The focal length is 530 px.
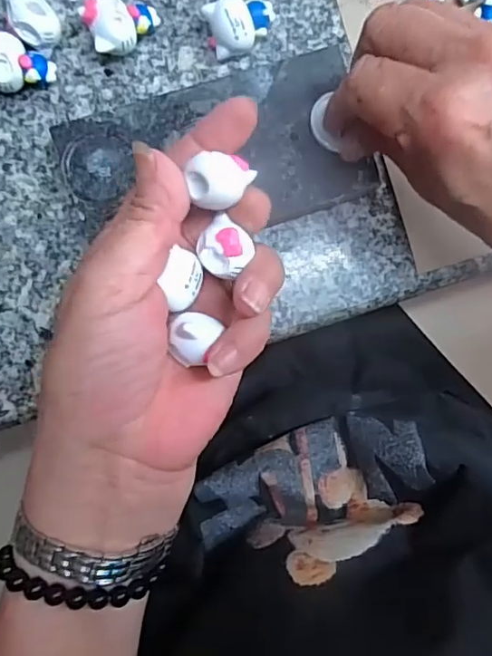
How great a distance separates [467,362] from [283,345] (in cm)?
96.3

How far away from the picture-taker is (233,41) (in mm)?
264

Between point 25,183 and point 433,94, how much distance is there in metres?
0.202

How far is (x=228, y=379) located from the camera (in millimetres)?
226

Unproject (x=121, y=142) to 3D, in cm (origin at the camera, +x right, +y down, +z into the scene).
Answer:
(-5.9, -8.9, 26.1)

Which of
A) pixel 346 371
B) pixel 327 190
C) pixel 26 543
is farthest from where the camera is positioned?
pixel 346 371

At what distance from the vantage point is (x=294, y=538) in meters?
0.262

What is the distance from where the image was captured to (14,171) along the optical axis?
0.278 metres

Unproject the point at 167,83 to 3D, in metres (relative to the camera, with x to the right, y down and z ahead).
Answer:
(-0.040, -0.127, 0.280)

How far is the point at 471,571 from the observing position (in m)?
0.199

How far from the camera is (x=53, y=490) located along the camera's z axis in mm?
200

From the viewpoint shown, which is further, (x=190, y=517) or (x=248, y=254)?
(x=190, y=517)

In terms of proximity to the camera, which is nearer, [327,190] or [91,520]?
[91,520]

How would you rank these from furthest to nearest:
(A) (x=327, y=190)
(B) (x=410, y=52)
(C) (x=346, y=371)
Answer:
(C) (x=346, y=371), (A) (x=327, y=190), (B) (x=410, y=52)

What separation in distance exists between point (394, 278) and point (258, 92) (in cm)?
11.9

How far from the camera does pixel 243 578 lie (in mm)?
252

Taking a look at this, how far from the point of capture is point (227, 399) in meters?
0.223

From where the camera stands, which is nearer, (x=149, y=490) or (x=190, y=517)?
(x=149, y=490)

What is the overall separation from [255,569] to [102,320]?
0.490 feet

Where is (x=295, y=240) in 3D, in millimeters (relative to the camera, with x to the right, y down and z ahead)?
(28, -47, 283)

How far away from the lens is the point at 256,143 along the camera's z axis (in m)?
0.261

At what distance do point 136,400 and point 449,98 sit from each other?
0.150m

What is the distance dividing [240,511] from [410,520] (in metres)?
0.104
